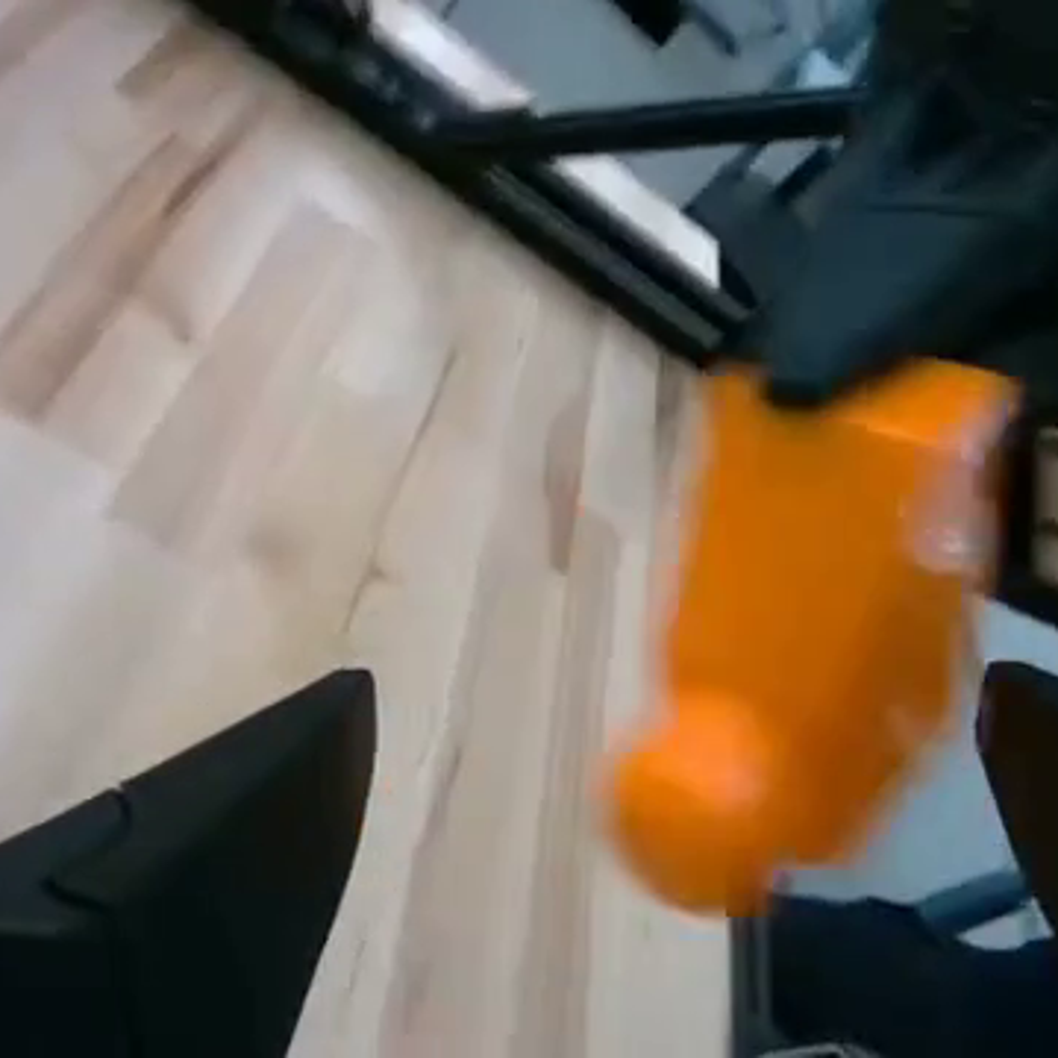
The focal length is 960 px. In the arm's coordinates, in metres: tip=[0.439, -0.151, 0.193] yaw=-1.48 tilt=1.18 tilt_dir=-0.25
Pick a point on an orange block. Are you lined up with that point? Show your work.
Orange block: at (806, 662)
Where the gripper would land if lowered straight down: (114, 1043)
Offset right in the picture ~ 0.015 m
Offset up in the picture ~ 0.009 m
Picture right, in the arm's axes = (cos(yaw), sin(yaw)) = (cos(-1.48), sin(-1.48)) = (0.091, -0.996)
Picture up, in the arm's axes = (-sin(yaw), cos(yaw)) = (0.996, 0.091)
Move = offset right * picture right + offset up * picture up = 0.015 * (0.091, -0.996) + 0.009 * (0.996, 0.091) = (0.010, -0.014) m
Goal = tip + move = (0.439, -0.151) + (0.010, -0.014) = (0.449, -0.165) m
Distance to move = sqrt(0.010**2 + (-0.014)**2) = 0.017 m
Lined up (within 0.02 m)? 0.017 < 0.02, so yes
